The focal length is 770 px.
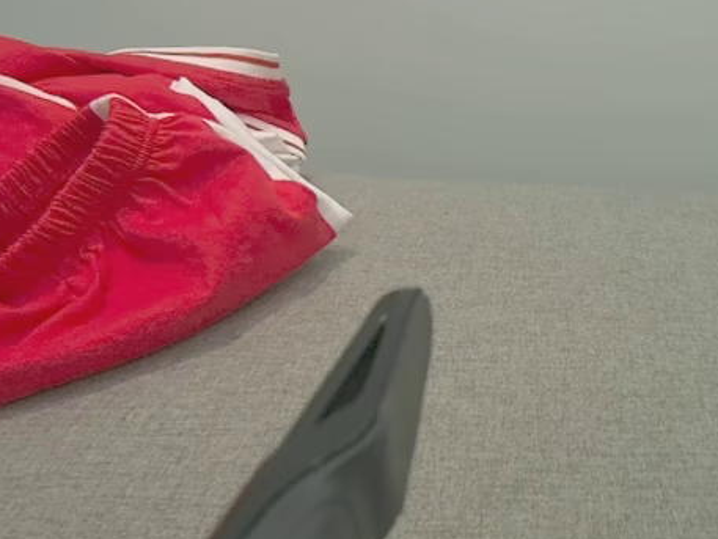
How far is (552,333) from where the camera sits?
0.306 metres

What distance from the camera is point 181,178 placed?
1.068ft

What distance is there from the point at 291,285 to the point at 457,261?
2.85 inches

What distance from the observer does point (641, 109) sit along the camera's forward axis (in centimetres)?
66.4

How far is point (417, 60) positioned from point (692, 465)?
517 millimetres

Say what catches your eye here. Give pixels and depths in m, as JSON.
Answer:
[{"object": "gathered elastic waistband", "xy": [54, 181], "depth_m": 0.328}]

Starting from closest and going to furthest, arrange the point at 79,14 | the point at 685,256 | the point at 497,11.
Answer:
the point at 685,256 → the point at 497,11 → the point at 79,14

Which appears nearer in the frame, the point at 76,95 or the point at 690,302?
the point at 690,302

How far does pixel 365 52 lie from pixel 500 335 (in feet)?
1.462

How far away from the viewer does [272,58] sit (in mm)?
450

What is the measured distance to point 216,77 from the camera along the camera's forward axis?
43.2 centimetres

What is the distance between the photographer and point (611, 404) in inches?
10.53

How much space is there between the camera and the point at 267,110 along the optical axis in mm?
469

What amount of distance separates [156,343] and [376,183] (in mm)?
180

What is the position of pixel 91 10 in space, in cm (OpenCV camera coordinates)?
(-22.2, -22.3, 73.1)

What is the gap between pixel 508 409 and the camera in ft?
0.891

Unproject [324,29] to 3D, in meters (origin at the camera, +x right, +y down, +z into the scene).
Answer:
(-0.032, -0.208, 0.693)

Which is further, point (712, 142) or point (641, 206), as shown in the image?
point (712, 142)
